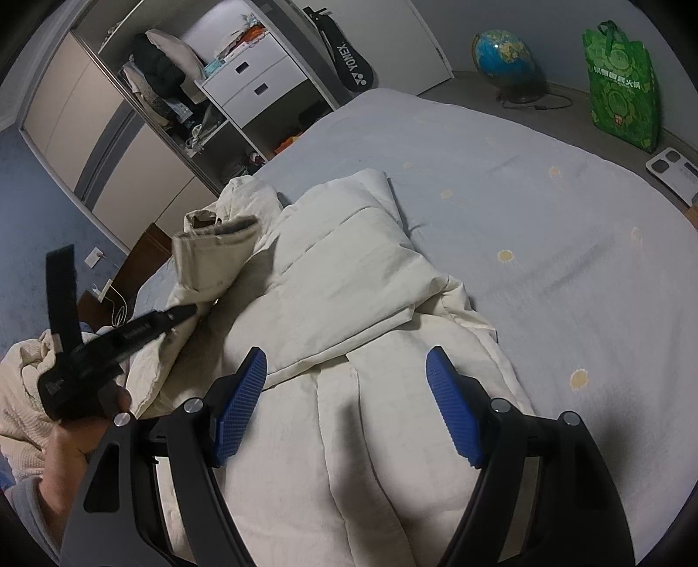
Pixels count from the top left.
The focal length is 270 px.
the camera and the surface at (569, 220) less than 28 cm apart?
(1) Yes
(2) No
(1)
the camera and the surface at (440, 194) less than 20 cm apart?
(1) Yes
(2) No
(2)
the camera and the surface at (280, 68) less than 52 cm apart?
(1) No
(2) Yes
(1)
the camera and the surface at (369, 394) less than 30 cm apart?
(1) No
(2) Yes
(2)
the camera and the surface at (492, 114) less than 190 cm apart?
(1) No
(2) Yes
(2)
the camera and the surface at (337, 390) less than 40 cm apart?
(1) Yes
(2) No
(1)
